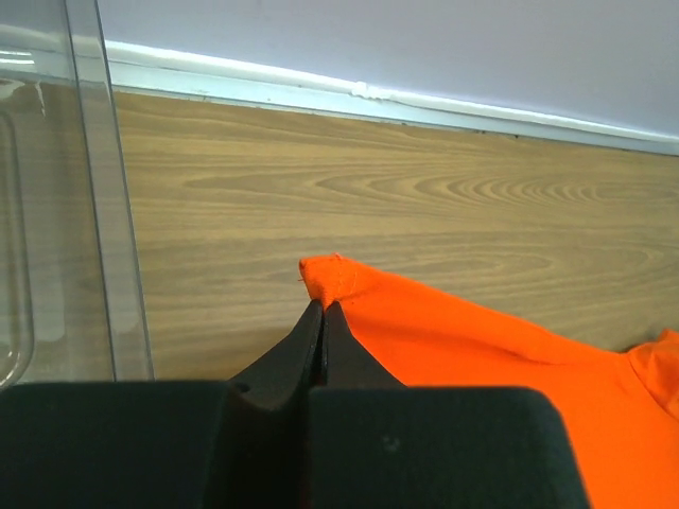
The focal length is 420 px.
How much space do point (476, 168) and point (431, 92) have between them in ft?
0.29

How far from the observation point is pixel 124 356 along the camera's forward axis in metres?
0.24

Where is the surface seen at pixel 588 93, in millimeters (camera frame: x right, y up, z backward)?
(273, 185, -457)

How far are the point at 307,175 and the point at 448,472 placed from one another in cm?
31.2

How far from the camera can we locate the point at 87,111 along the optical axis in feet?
0.92

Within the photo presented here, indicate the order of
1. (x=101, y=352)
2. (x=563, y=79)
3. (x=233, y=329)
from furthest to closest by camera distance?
(x=563, y=79) → (x=233, y=329) → (x=101, y=352)

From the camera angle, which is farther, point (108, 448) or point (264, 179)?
point (264, 179)

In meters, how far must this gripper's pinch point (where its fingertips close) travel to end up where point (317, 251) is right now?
0.16

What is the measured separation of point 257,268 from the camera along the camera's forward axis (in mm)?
289

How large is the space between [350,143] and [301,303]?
148mm

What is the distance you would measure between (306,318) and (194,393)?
9.0cm

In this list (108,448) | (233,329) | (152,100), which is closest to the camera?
(108,448)

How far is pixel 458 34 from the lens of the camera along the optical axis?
350 mm

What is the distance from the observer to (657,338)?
41.9cm

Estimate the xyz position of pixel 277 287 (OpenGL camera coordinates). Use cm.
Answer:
(-4.6, -1.9, -29.0)

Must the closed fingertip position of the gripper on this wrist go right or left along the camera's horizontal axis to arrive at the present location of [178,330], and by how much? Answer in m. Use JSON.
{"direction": "left", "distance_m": 0.096}

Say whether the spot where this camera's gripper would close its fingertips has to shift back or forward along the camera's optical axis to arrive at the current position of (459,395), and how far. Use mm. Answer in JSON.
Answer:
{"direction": "back", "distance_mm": 116}

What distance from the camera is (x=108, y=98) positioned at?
288 millimetres

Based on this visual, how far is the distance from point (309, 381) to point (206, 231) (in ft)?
0.74

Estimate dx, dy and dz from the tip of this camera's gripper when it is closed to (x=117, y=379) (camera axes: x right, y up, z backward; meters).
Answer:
(-0.124, -0.052, -0.088)

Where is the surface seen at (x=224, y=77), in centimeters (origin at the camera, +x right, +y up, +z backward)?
(-9.5, 14.7, -33.3)

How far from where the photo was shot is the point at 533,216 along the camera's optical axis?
409 mm

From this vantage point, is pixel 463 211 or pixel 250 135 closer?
pixel 250 135

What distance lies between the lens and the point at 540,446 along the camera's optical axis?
3.1 centimetres

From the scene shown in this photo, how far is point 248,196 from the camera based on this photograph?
0.30m

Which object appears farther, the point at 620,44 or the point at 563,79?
the point at 563,79

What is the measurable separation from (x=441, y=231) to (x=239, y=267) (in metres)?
0.18
